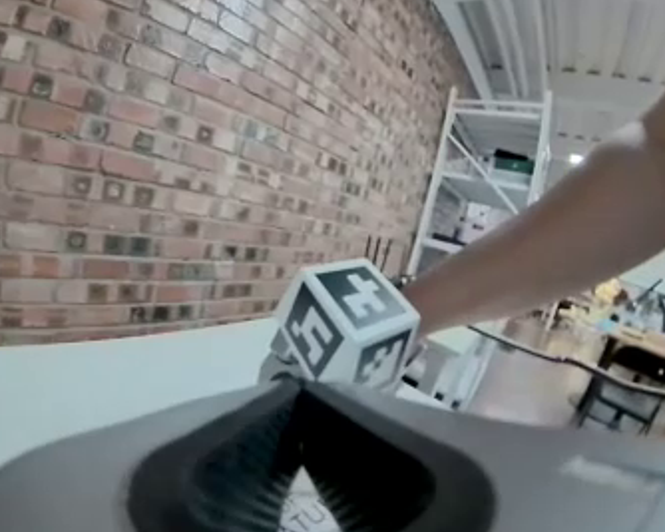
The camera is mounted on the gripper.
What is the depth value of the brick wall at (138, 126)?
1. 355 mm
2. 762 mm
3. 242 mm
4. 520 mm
4
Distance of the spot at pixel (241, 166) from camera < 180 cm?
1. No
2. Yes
2
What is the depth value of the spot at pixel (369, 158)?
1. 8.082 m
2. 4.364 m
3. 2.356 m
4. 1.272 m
4
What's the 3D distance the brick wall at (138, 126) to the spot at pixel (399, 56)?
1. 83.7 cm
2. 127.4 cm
2
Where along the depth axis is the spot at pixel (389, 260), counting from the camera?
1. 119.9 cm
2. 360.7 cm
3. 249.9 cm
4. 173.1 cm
4
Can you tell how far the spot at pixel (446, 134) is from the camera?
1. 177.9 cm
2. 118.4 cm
1
